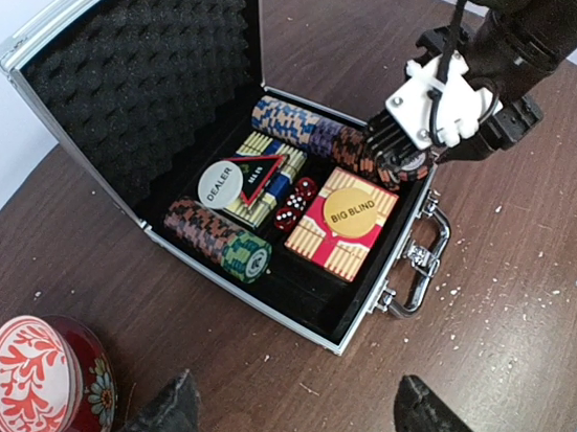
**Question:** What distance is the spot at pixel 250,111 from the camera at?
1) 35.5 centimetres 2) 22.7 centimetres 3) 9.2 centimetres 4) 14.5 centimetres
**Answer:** 1

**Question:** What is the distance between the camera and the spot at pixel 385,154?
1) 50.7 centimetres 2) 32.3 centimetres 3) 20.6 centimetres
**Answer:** 3

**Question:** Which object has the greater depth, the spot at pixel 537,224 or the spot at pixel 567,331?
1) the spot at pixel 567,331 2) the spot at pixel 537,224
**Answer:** 2

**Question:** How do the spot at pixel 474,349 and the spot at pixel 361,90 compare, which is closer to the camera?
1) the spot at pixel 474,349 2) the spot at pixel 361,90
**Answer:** 1

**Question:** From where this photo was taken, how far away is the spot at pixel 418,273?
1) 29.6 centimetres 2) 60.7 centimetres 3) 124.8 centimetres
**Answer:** 1

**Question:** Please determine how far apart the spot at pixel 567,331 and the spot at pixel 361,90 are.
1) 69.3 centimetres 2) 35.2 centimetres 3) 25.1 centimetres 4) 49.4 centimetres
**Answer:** 2

